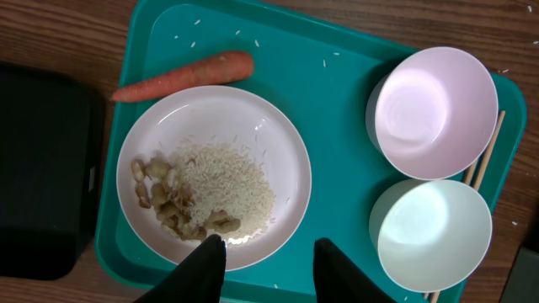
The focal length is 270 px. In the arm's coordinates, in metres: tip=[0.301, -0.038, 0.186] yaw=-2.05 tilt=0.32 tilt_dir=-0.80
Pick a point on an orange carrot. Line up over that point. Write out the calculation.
Orange carrot: at (182, 75)
Going straight down, the gripper lands at: (250, 158)
Gap right in the image ≈ -0.060 m
Gap up in the image ≈ 0.078 m
Image right, in the arm's axes = (cos(yaw), sin(yaw)) = (cos(-2.05), sin(-2.05)) = (-0.461, -0.887)
Image up, in the arm's axes = (-sin(yaw), cos(yaw)) = (0.887, -0.461)
Move = gap right × image right + gap up × image up = -0.060 × (-0.461, -0.887) + 0.078 × (0.887, -0.461) = (0.097, 0.017) m
New position = tip + move = (0.301, -0.038) + (0.097, 0.017) = (0.398, -0.021) m
Distance to move = √(0.097² + 0.017²) = 0.098 m
Already lined up (within 0.02 m)? 0.098 ≥ 0.02, so no
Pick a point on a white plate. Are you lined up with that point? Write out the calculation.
White plate: at (286, 160)
Going straight down, the gripper lands at: (250, 158)
Gap right in the image ≈ 0.037 m
Gap up in the image ≈ -0.001 m
Image right, in the arm's axes = (cos(yaw), sin(yaw)) = (cos(-2.05), sin(-2.05)) = (-0.461, -0.887)
Image up, in the arm's axes = (-sin(yaw), cos(yaw)) = (0.887, -0.461)
Move = gap right × image right + gap up × image up = 0.037 × (-0.461, -0.887) + (-0.001) × (0.887, -0.461) = (-0.018, -0.032) m
New position = tip + move = (0.301, -0.038) + (-0.018, -0.032) = (0.283, -0.070) m
Distance to move = √((-0.018)² + (-0.032)²) = 0.037 m
Lined up (within 0.02 m)? 0.037 ≥ 0.02, so no
